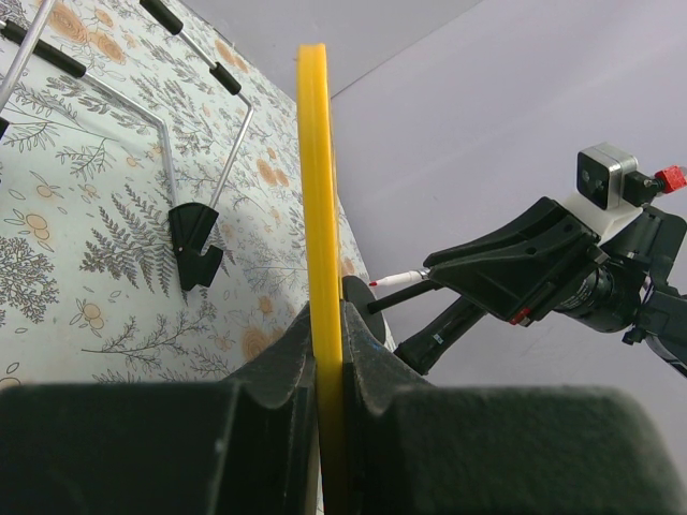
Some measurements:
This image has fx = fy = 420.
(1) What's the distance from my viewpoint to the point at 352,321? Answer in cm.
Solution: It's 12.4 cm away.
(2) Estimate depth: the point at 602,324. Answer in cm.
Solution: Looks like 38.6 cm.
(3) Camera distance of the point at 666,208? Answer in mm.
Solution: 589 mm from the camera.
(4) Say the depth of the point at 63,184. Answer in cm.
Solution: Roughly 26.9 cm from the viewpoint.
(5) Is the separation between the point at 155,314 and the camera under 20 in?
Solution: Yes.
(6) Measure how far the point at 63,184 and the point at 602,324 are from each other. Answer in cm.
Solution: About 45.2 cm.
